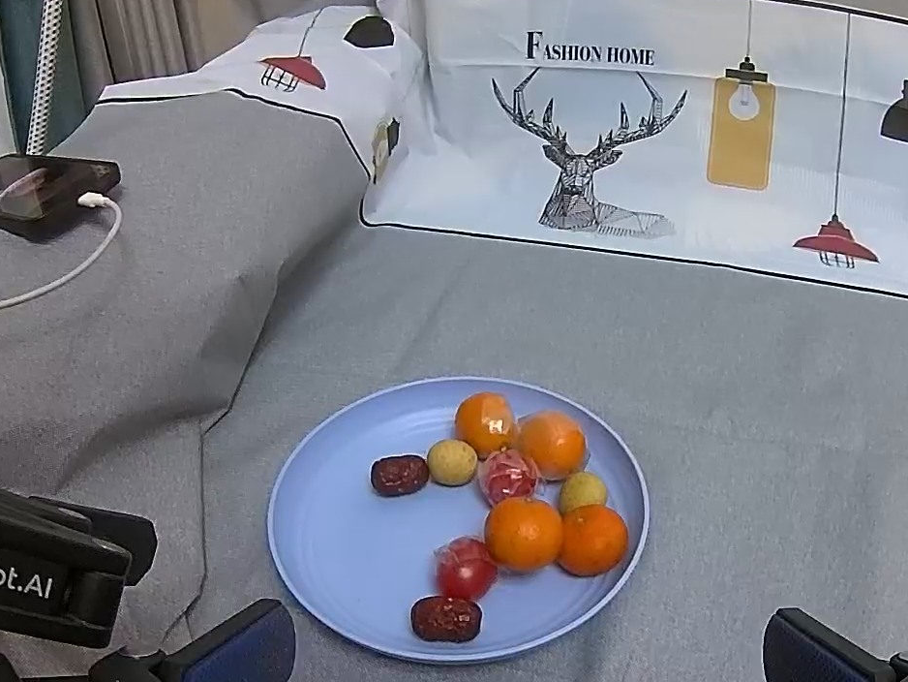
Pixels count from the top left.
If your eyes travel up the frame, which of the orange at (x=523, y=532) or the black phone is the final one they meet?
the black phone

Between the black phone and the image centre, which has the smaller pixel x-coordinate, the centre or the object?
the object

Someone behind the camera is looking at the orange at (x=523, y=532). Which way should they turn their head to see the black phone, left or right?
left

